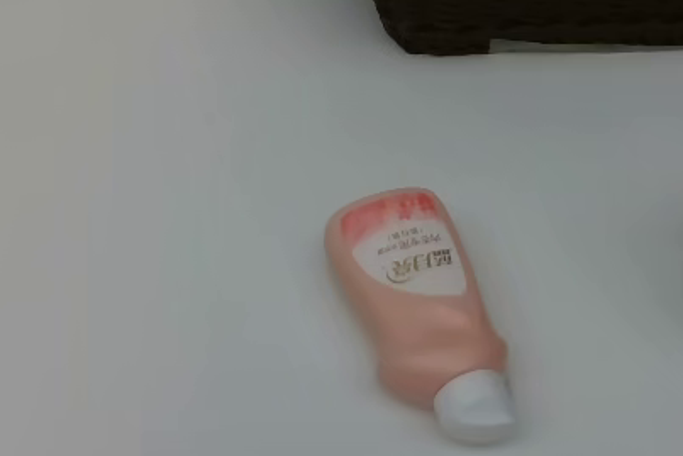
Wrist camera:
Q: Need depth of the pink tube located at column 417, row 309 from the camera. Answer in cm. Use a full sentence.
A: From the lens, the pink tube located at column 417, row 309 is about 40.0 cm away.
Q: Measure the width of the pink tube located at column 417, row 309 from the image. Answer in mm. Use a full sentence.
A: The estimated width of the pink tube located at column 417, row 309 is 48 mm.
